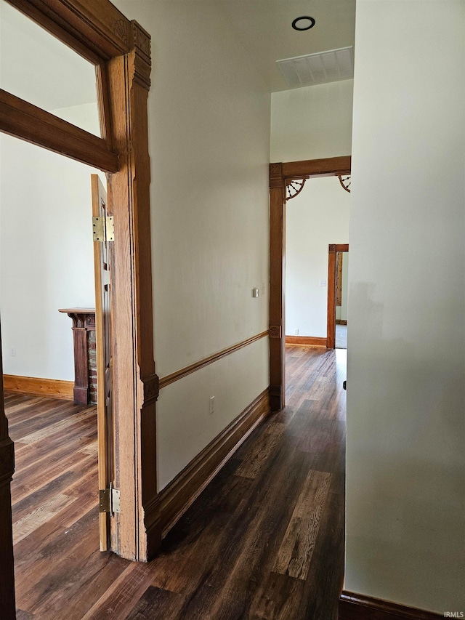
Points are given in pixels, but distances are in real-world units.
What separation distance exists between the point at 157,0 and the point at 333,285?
6.74 m

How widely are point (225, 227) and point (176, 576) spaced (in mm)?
2185

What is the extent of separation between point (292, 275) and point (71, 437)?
239 inches

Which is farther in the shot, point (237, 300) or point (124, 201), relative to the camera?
point (237, 300)

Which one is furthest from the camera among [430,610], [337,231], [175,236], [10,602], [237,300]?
[337,231]

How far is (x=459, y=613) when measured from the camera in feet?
4.63

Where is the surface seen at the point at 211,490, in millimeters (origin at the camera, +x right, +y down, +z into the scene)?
(-140, 1184, 2598)

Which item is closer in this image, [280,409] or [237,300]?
[237,300]

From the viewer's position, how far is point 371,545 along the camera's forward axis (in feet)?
5.01

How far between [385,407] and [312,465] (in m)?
1.67

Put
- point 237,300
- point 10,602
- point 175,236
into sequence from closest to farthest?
point 10,602
point 175,236
point 237,300

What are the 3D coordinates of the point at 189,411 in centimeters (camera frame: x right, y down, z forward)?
(-27, 63, 246)

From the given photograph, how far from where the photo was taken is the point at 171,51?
214 centimetres

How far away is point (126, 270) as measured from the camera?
1851 millimetres

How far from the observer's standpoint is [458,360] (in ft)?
4.58

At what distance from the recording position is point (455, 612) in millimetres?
1419

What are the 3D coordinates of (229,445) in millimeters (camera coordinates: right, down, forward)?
(-20, 1065, 3111)

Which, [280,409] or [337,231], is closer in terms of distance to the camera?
[280,409]

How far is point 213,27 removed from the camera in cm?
263

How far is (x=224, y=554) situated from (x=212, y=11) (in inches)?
127

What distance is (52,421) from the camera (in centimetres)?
380

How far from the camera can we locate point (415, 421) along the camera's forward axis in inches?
57.6

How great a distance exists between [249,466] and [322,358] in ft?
14.8
